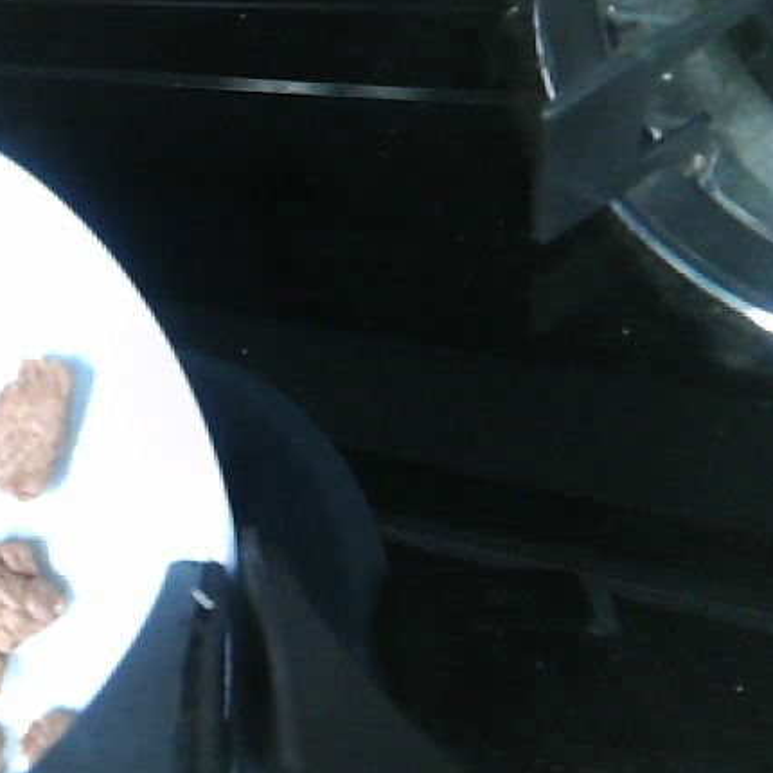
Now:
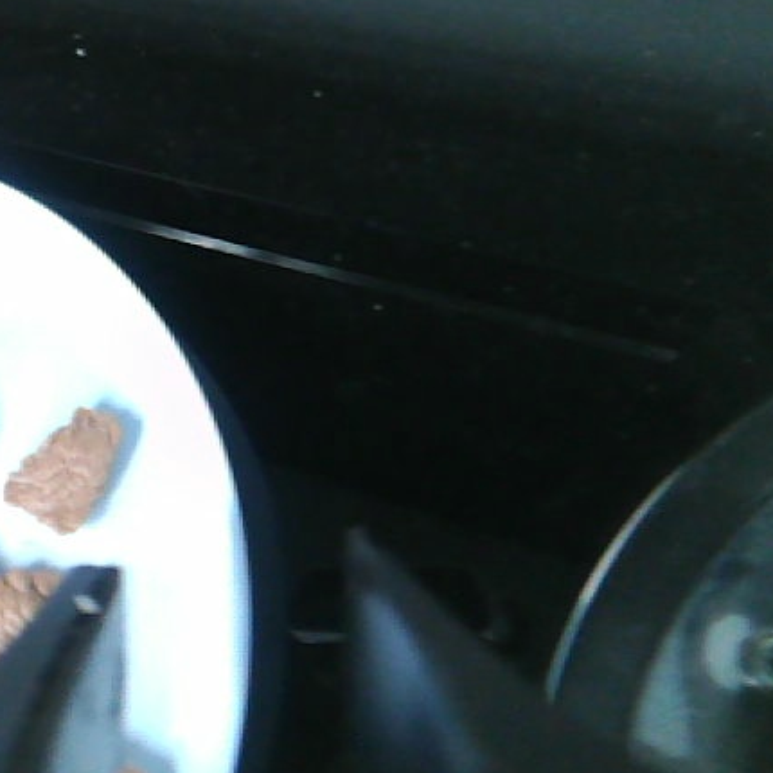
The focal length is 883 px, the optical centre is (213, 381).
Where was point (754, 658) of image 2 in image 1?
out of view
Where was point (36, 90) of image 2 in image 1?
out of view
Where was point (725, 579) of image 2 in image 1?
out of view
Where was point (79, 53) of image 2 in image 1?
out of view
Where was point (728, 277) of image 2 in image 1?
out of view
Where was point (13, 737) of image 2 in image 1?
on the gripper
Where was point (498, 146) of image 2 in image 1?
out of view
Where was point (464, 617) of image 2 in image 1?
on the gripper
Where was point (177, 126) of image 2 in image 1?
out of view
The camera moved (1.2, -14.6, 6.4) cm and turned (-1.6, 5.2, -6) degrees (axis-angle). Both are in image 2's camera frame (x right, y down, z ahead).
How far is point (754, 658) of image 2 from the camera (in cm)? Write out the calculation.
Match in image 1: out of view, so can't triangulate
Depth by eye ≈ 13.4 cm
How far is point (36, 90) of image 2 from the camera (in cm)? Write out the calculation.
Match in image 1: out of view, so can't triangulate
Depth by eye ≈ 20.4 cm
